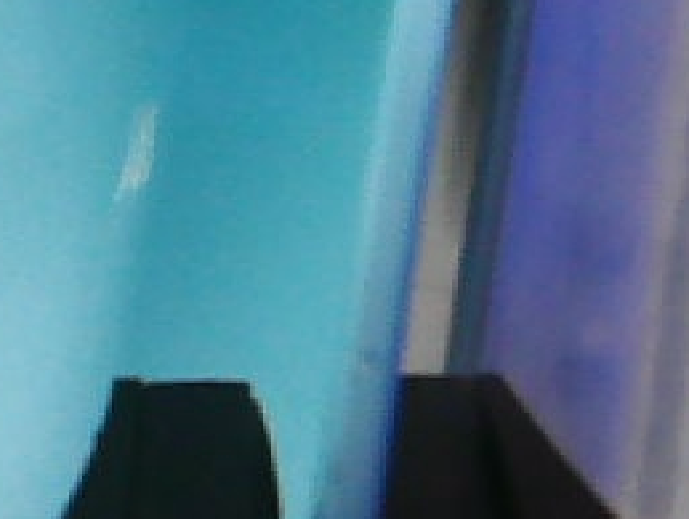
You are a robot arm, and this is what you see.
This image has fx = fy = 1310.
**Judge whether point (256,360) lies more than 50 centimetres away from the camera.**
No.

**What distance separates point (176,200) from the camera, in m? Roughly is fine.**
0.22 metres.

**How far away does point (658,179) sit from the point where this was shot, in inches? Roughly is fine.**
8 inches.

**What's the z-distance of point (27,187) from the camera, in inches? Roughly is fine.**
8 inches.

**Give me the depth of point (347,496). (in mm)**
99 millimetres.

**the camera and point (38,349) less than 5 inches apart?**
No.

